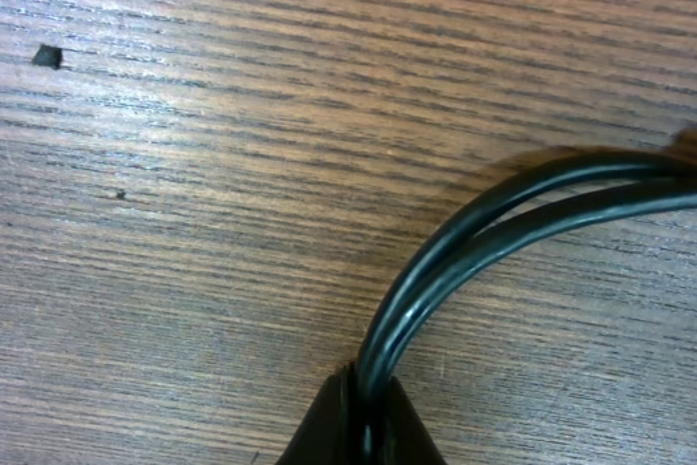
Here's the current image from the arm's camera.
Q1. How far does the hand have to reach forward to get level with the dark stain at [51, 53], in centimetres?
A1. About 1.6 cm along the axis.

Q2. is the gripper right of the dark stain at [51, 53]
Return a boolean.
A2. true

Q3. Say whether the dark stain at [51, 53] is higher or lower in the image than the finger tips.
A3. The dark stain at [51, 53] is higher in the image.

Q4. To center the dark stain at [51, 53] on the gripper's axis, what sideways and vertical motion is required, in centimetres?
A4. It's 5.9 cm left and 6.9 cm up in the gripper's frame.

